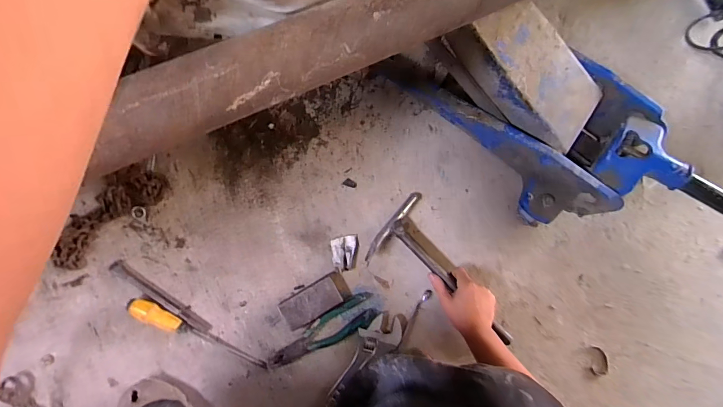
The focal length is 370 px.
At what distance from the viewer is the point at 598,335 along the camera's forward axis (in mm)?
708

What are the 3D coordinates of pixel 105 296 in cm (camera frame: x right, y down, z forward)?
(-45.4, 16.5, 65.3)

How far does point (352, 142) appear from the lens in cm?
72.3

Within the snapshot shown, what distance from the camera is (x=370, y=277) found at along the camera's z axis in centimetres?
69.6

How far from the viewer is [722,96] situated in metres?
0.77

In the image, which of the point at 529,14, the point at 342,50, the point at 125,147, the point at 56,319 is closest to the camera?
the point at 125,147

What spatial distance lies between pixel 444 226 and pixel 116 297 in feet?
2.01

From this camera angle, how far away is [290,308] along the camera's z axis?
65.4 cm

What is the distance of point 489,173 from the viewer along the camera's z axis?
2.407 feet

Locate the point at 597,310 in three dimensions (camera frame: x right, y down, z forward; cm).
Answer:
(45.5, 20.6, 70.9)

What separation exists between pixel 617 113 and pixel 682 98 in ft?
0.79

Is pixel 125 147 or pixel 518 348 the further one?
pixel 518 348

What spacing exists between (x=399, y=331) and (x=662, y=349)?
0.53 meters

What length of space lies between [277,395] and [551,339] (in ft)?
1.73

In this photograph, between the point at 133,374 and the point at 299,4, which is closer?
the point at 299,4

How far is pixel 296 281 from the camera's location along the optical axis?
68.4 centimetres

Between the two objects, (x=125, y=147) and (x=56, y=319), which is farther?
(x=56, y=319)

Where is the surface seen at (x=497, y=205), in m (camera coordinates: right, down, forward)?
(0.268, 0.004, 0.727)

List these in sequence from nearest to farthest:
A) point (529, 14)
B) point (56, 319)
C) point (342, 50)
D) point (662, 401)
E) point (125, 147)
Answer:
point (125, 147)
point (342, 50)
point (529, 14)
point (56, 319)
point (662, 401)

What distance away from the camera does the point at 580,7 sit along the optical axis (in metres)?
0.79

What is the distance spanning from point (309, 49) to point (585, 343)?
0.74 meters

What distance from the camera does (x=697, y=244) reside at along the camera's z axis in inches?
29.10

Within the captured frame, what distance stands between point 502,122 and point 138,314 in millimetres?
693
